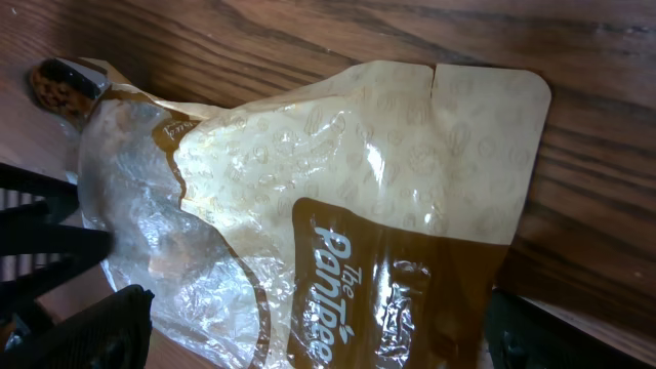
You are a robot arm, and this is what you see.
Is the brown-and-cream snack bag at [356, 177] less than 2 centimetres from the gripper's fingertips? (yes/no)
no

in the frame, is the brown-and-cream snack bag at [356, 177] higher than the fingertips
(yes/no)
yes

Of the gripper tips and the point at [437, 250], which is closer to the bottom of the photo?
the gripper tips

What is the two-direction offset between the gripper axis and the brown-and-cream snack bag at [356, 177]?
0.9 centimetres right, then 3.2 centimetres up

